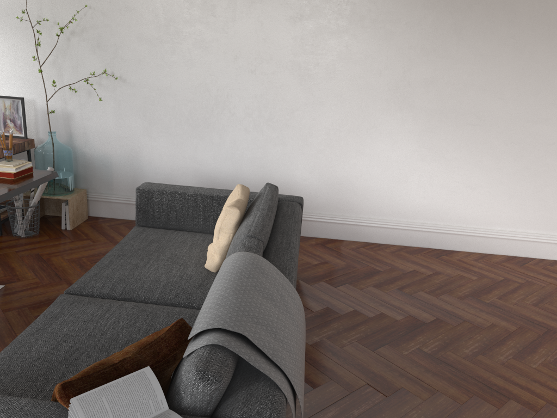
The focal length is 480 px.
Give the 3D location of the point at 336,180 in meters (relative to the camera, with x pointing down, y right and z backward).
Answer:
(-0.36, 0.55, -4.53)

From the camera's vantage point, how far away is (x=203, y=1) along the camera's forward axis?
413cm

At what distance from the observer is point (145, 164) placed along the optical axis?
182 inches

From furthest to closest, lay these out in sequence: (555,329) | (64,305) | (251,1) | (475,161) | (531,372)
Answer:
(475,161) → (251,1) → (555,329) → (531,372) → (64,305)

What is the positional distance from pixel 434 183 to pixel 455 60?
1.09 meters

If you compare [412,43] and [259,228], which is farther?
[412,43]

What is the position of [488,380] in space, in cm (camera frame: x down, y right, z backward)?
(90, 117, -270)

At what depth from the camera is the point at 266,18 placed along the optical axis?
4.14 metres

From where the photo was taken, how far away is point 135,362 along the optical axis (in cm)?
146

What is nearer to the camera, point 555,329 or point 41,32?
point 555,329

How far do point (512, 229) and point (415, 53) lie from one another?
189cm

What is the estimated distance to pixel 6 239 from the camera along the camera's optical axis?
407 cm

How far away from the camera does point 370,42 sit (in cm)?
414

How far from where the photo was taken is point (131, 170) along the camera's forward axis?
4641 mm

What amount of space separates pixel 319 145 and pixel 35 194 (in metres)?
2.51

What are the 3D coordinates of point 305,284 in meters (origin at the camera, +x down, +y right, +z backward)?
(0.50, 0.21, -3.69)

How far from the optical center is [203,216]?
3.56 m

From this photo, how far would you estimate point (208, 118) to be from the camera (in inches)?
175

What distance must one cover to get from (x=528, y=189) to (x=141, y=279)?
3571mm

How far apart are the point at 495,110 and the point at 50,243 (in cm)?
400

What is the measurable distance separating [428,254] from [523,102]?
1.57 metres

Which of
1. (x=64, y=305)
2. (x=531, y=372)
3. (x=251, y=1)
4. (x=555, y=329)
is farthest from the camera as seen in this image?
(x=251, y=1)

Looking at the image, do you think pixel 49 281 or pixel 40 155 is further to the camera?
pixel 40 155
